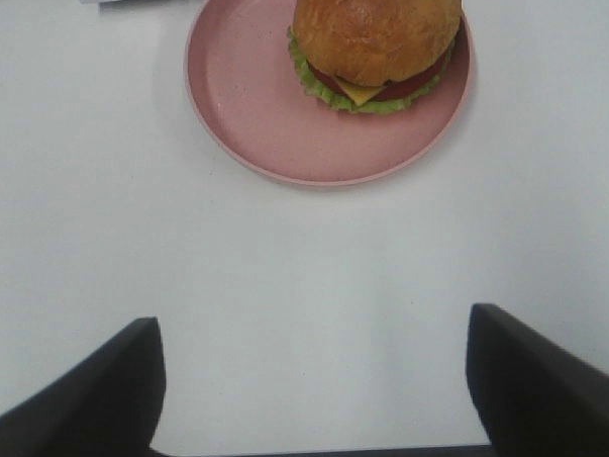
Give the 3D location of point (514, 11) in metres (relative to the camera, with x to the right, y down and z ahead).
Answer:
(0.164, -0.169, 0.393)

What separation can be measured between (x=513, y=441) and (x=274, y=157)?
0.287 m

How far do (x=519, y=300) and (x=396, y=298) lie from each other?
0.079 metres

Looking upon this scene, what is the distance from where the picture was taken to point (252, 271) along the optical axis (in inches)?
13.74

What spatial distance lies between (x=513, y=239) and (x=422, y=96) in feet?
0.390

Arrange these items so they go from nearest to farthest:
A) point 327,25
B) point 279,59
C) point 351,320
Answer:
point 327,25 < point 351,320 < point 279,59

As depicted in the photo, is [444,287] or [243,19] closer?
[444,287]

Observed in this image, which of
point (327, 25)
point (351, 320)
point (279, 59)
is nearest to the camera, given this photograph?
point (327, 25)

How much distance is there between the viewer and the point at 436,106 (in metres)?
0.356

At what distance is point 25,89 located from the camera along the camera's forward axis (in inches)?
15.88

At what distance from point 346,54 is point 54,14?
0.274 meters

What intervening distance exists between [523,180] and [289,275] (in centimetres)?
17.7

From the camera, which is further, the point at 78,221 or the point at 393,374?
the point at 78,221

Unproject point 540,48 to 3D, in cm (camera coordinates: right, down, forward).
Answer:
(17.9, -13.7, 38.2)

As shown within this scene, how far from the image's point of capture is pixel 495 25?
15.36 inches

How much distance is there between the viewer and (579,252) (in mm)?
338

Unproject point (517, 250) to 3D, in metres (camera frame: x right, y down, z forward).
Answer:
(0.143, 0.014, 0.341)

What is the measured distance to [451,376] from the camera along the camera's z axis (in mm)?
321

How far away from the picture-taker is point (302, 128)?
37.0 centimetres

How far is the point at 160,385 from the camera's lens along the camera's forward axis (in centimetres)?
11.8

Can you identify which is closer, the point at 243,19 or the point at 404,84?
the point at 404,84

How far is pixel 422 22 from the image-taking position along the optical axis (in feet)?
0.946

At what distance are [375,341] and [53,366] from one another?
0.213 m
